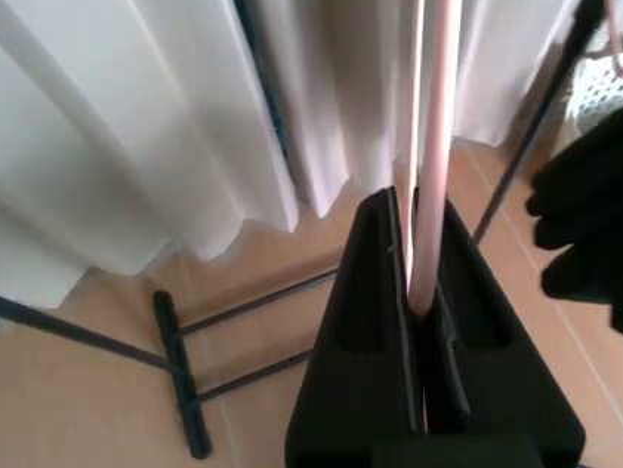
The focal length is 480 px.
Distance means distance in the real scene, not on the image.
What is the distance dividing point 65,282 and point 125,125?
0.604 m

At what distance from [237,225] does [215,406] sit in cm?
42.0

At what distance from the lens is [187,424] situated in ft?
3.546

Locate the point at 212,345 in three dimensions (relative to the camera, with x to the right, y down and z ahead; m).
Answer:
(-0.227, 0.261, 1.163)

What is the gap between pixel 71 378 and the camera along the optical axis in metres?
1.178

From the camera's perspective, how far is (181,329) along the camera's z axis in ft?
3.841

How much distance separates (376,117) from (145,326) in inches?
29.37

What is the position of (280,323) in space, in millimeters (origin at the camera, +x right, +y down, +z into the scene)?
(-70, 212, 1163)

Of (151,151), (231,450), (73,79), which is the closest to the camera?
(73,79)

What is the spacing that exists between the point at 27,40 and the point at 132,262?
0.676 metres

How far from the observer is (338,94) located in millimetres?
870

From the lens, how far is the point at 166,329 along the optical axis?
1167mm

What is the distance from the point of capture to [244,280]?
121.9 centimetres

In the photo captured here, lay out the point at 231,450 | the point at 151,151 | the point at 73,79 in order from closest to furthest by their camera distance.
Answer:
the point at 73,79
the point at 151,151
the point at 231,450

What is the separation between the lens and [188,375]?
3.704ft

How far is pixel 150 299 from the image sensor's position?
1230mm

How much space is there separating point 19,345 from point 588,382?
51.83 inches

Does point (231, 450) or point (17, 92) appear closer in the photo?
point (17, 92)

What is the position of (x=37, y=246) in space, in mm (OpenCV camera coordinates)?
(-565, 26, 1073)

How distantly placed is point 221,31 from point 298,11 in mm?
112

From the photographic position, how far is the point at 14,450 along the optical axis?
1.124 metres

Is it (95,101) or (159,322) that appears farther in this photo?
(159,322)

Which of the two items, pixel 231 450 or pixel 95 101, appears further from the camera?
pixel 231 450
